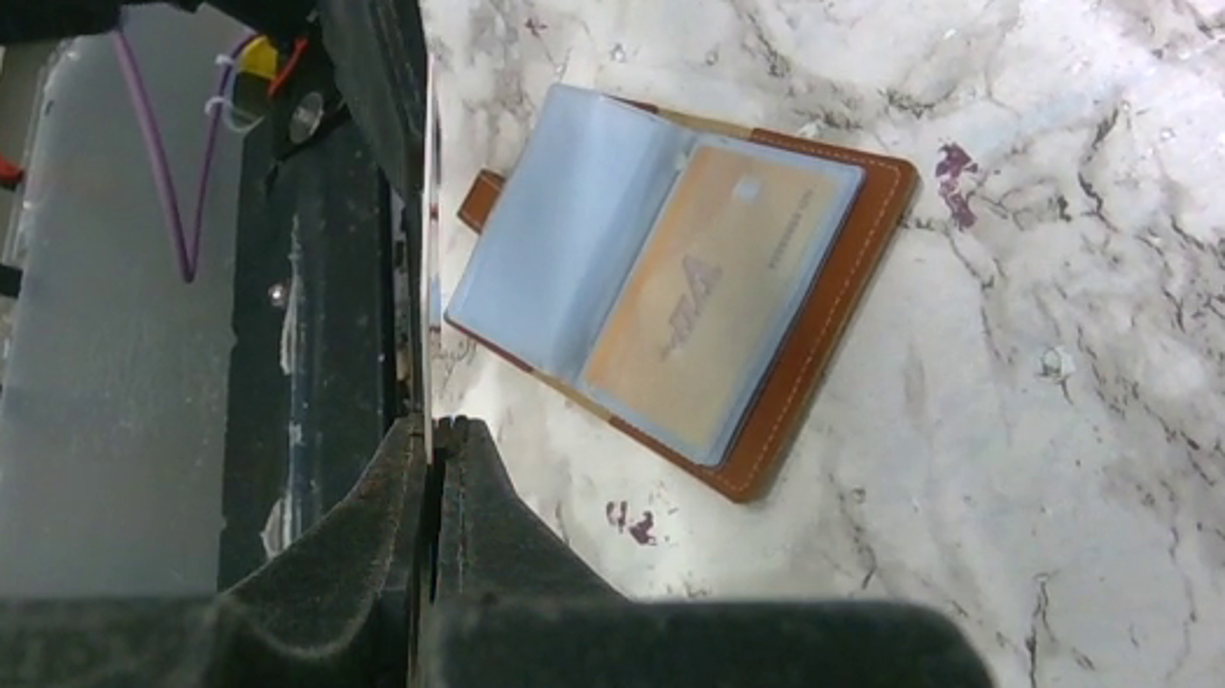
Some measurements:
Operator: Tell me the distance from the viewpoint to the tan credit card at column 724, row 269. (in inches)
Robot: About 10.8 inches.
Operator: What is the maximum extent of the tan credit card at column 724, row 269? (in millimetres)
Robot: 93 millimetres or so.
